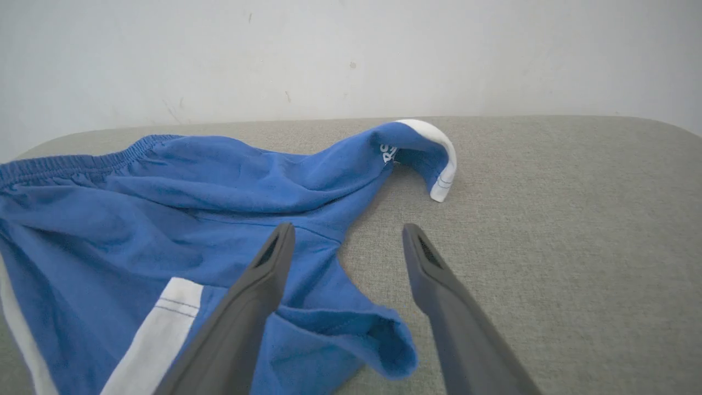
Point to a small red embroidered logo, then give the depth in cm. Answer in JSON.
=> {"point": null, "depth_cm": null}
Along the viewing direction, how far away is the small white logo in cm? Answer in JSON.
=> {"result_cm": 21.8}
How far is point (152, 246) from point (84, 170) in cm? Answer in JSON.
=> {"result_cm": 9.7}
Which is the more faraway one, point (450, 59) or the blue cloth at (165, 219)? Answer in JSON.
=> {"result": "point (450, 59)"}
